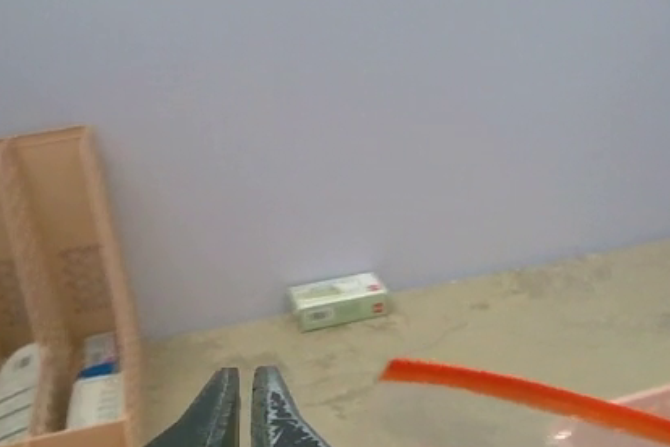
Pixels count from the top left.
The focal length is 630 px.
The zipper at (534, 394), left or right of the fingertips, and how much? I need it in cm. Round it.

That's 12 cm right.

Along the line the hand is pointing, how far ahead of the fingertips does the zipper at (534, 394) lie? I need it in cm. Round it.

About 7 cm, forward only.

